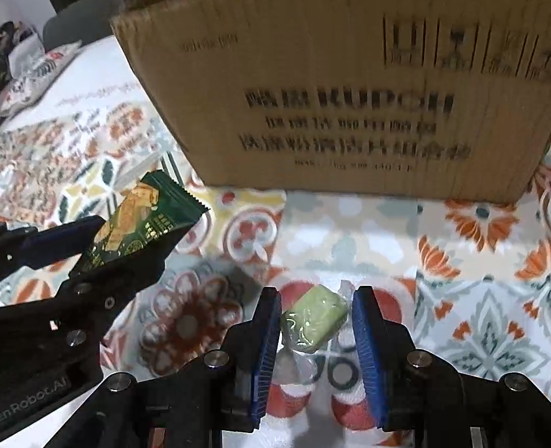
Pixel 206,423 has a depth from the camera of 5.8 cm.
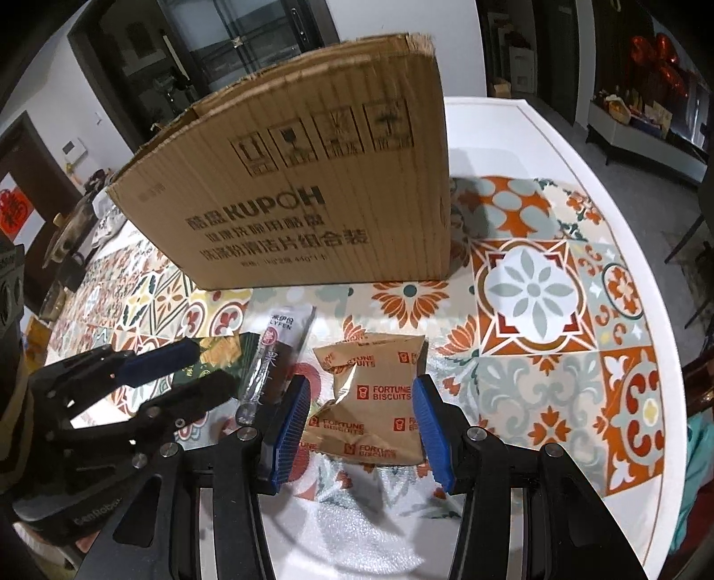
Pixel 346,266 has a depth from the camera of 18.6 cm.
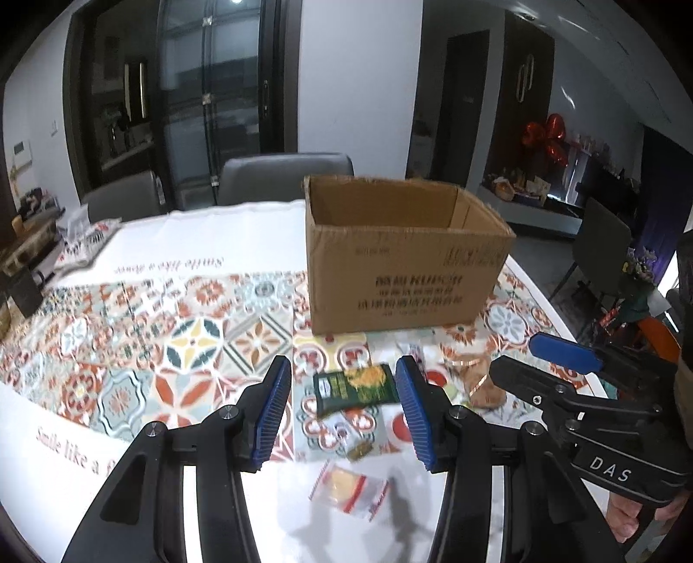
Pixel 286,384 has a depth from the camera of 11.0 cm.
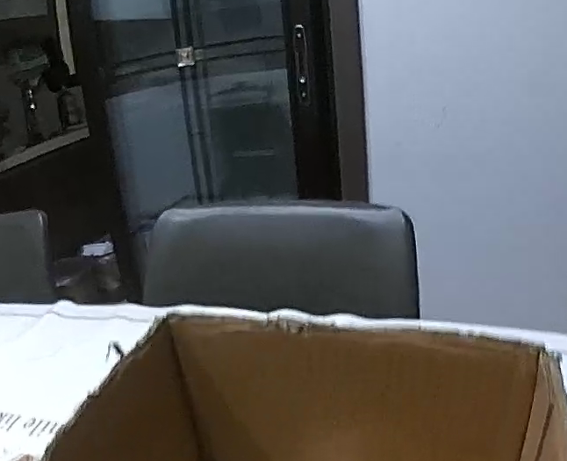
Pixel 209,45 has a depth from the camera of 146.6 cm.
